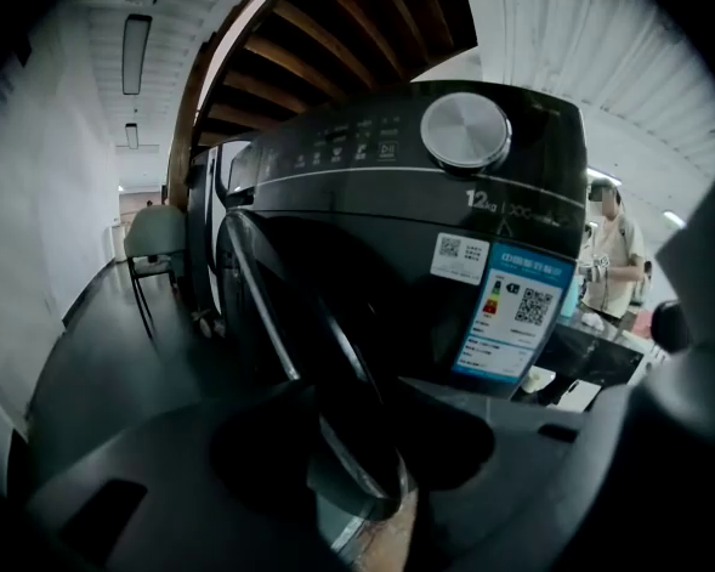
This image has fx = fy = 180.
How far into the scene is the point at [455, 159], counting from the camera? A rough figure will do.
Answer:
About 102 millimeters
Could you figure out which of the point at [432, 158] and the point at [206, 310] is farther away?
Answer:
The point at [206, 310]
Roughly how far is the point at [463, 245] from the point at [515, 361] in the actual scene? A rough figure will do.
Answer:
About 107 millimeters
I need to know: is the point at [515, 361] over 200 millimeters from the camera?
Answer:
No
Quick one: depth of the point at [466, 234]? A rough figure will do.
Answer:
About 123 millimeters
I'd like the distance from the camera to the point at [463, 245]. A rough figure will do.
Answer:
About 126 millimeters
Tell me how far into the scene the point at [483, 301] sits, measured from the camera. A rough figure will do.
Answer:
About 126 millimeters
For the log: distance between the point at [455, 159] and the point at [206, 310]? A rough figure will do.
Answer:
About 1196 millimeters
